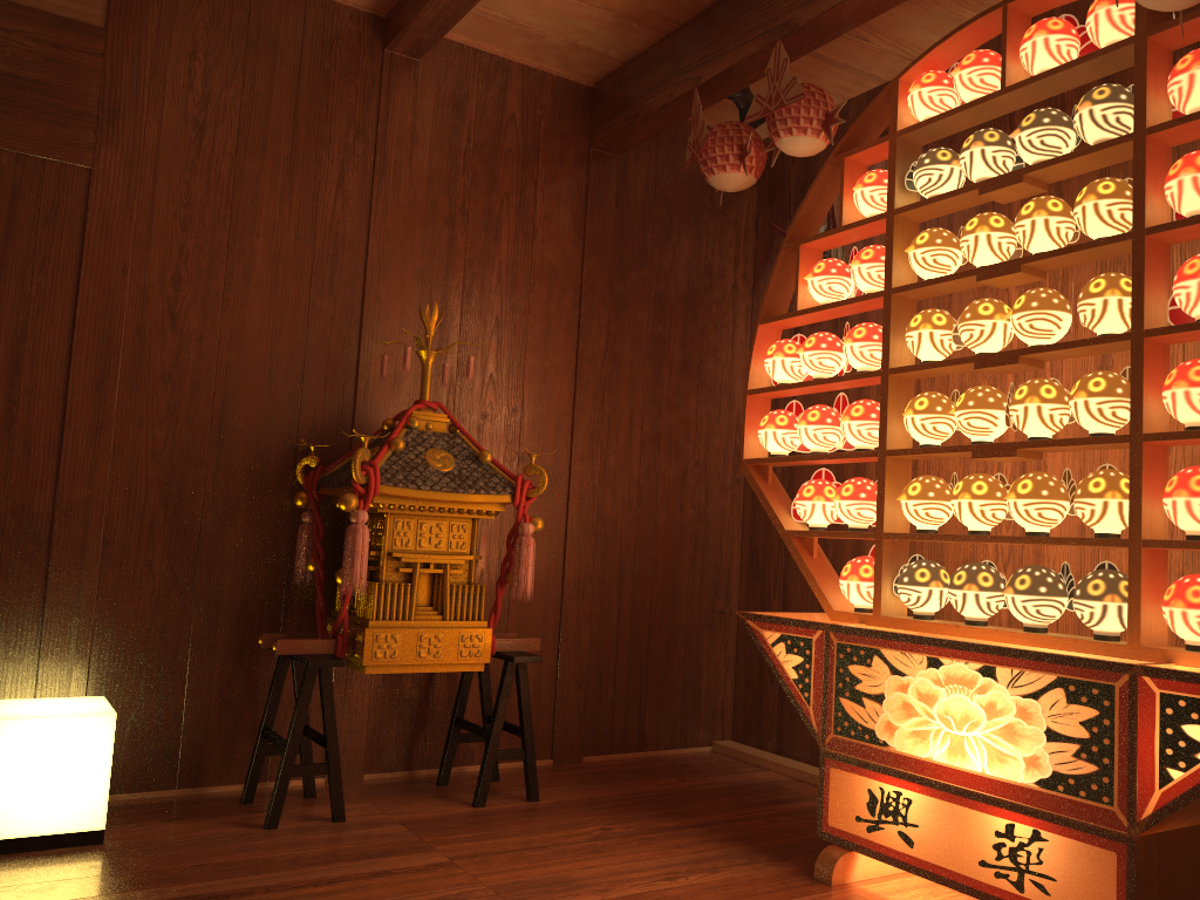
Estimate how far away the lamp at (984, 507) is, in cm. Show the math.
Endpoints: (980, 473), (980, 533)
Real span ≈ 14.8 cm
Apparent span = 533 − 473 = 60 px
Focal length ≈ 1040 px
Depth = focal length × real span ÷ apparent span = 1040 × 14.8 ÷ 60 = 256.5 cm
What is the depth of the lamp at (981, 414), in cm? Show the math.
Endpoints: (981, 385), (981, 442)
Real span ≈ 14.2 cm
Apparent span = 442 − 385 = 57 px
Depth = focal length × real span ÷ apparent span = 1040 × 14.2 ÷ 57 = 259.1 cm
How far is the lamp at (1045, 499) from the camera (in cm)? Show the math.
Endpoints: (1006, 500), (1072, 500)
Real span ≈ 15.3 cm
Apparent span = 1072 − 1006 = 66 px
Depth = focal length × real span ÷ apparent span = 1040 × 15.3 ÷ 66 = 241.1 cm
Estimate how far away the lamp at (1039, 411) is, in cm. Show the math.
Endpoints: (1008, 406), (1070, 406)
Real span ≈ 14.6 cm
Apparent span = 1070 − 1008 = 62 px
Depth = focal length × real span ÷ apparent span = 1040 × 14.6 ÷ 62 = 244.9 cm
